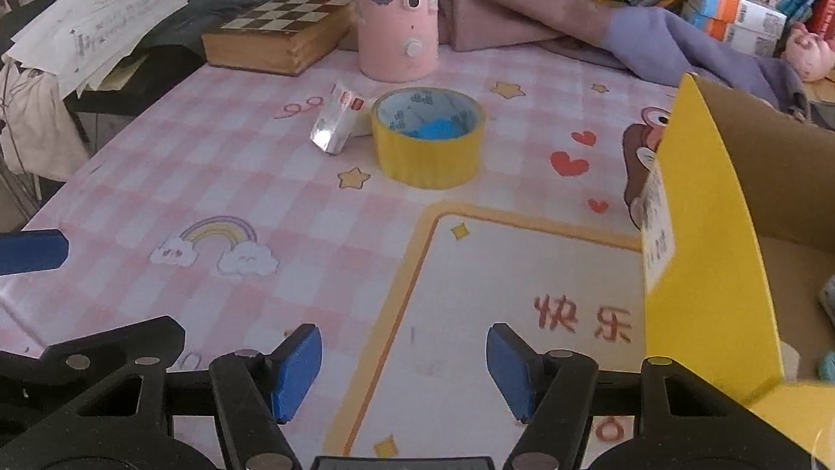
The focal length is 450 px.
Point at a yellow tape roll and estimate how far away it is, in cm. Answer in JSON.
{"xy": [414, 161], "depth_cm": 33.2}
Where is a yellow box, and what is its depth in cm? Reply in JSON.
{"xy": [761, 203], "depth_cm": 27.6}
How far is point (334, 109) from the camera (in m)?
0.365
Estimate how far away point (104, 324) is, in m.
0.262
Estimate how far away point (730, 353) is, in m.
0.138
